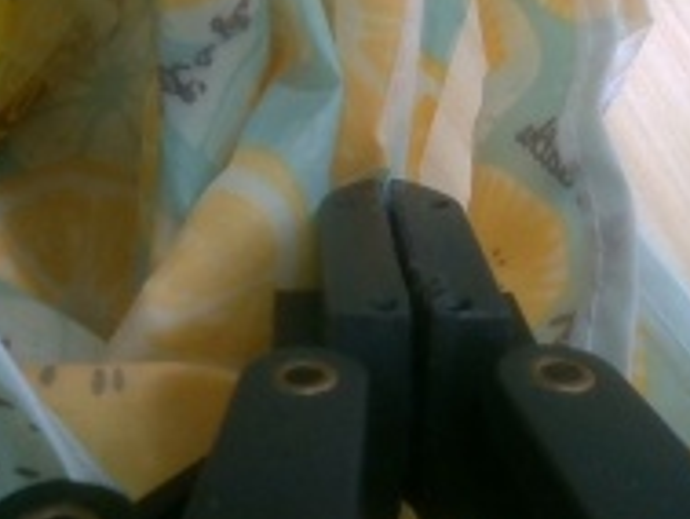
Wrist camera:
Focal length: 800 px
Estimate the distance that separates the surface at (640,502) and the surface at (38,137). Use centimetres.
11.0 cm

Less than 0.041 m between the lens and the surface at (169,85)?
no

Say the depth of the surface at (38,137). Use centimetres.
13.1 cm

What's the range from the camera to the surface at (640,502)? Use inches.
2.2 in

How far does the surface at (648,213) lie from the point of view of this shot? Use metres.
0.192 m

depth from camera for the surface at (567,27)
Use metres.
0.124 m

